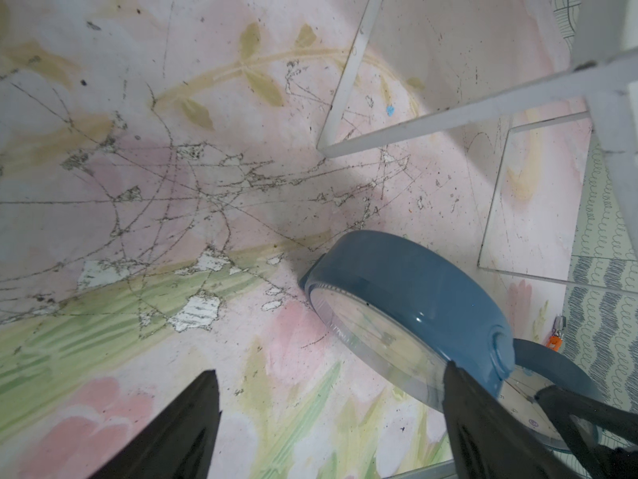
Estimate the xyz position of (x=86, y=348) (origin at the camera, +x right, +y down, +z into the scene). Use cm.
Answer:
(-11.7, 5.1, 14.3)

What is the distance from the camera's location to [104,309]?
5.74 inches

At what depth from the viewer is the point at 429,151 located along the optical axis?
0.283 meters

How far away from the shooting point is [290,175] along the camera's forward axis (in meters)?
0.196

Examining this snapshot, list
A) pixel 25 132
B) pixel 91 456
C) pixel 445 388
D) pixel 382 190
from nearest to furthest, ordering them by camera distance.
pixel 445 388 < pixel 25 132 < pixel 91 456 < pixel 382 190

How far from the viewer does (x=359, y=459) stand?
256 millimetres

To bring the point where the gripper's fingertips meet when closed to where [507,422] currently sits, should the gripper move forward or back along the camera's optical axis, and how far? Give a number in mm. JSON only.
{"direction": "back", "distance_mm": 28}

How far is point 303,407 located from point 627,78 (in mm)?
245

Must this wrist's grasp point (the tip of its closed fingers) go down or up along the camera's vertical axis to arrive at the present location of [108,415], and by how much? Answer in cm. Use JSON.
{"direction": "down", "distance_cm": 3.9}

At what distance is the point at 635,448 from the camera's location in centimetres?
15.3

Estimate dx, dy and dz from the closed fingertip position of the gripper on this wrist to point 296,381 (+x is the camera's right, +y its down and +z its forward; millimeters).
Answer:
(-22, 54, 115)

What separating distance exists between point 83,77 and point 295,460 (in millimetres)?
268

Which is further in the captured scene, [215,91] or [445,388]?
[215,91]

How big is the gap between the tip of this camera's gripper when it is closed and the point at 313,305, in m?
0.101

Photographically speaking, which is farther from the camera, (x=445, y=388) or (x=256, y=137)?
(x=256, y=137)

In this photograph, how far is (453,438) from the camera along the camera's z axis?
0.089 metres

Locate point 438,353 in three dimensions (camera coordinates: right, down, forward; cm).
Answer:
(5.1, 4.5, 11.2)

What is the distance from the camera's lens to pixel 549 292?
1.732 feet

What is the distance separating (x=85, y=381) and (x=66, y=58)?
0.147 meters

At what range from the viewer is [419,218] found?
0.281m

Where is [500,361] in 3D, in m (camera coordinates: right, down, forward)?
(0.084, 0.052, 0.120)

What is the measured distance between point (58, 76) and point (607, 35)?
21.5 centimetres

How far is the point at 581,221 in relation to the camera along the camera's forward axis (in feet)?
2.160

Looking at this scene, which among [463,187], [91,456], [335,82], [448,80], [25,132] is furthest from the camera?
[463,187]

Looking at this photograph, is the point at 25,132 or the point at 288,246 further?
the point at 288,246

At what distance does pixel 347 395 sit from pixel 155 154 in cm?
22.7

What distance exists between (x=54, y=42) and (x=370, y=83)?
0.659ft
